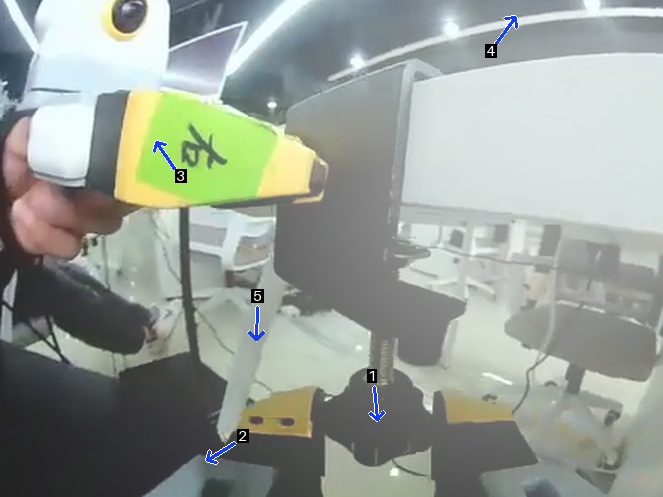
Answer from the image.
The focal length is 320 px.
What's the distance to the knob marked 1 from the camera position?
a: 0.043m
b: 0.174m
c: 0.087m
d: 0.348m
c
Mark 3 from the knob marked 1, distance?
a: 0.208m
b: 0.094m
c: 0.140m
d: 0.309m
b
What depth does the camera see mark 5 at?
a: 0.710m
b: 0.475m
a
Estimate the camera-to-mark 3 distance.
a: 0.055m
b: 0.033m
a
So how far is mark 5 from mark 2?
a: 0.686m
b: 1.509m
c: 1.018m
a
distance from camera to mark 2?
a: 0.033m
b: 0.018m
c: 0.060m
c
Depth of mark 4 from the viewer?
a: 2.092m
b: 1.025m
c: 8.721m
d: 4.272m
a
